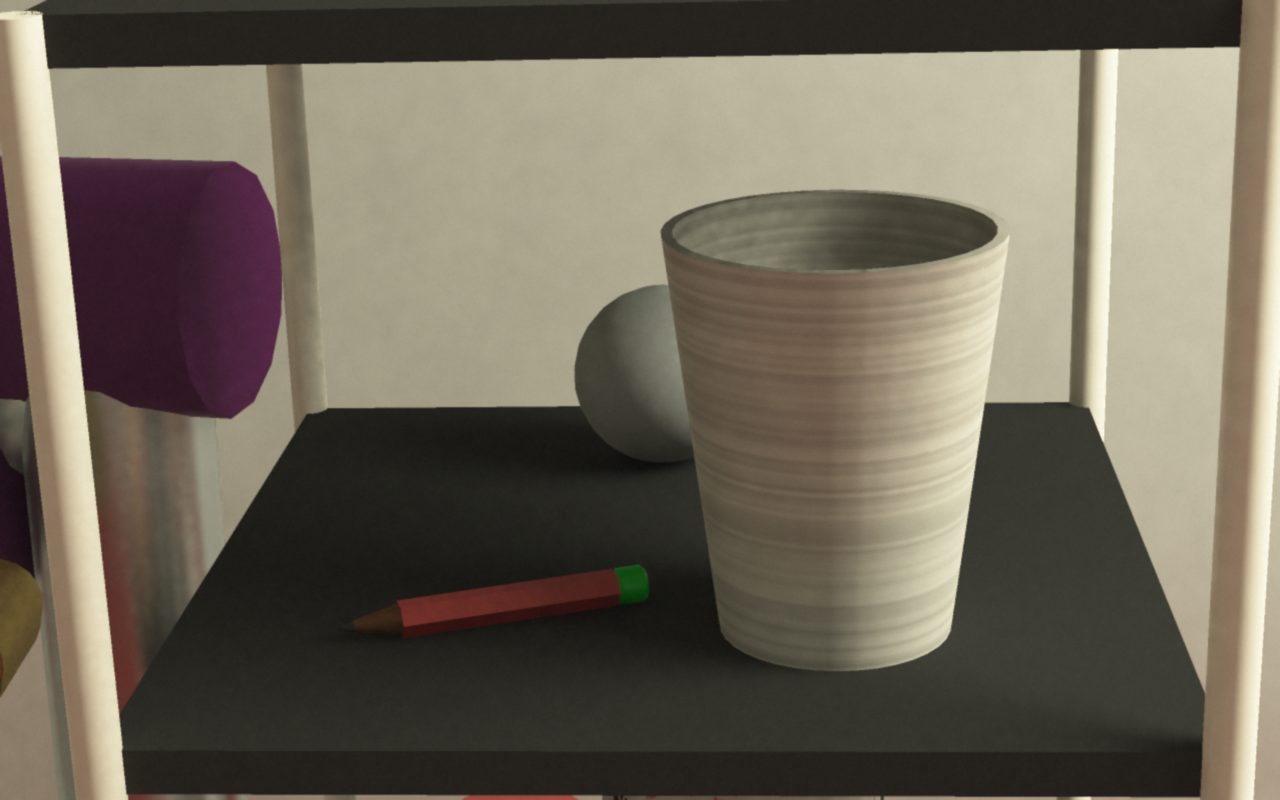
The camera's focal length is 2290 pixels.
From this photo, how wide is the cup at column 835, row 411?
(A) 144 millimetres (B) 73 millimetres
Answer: B
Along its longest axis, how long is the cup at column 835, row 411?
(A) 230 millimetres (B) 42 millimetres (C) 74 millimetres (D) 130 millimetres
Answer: D
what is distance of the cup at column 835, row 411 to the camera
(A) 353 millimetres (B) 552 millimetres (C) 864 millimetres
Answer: B
